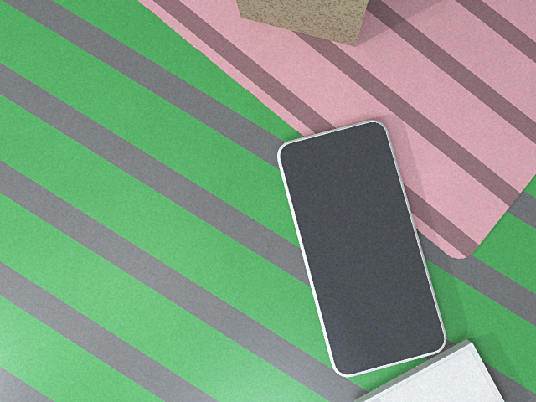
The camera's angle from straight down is 6 deg.
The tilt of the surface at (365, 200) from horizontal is 0 deg.
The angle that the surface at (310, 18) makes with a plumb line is 0 deg.
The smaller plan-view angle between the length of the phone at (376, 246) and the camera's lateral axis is 75 deg.
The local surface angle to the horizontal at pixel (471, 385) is 0 deg.
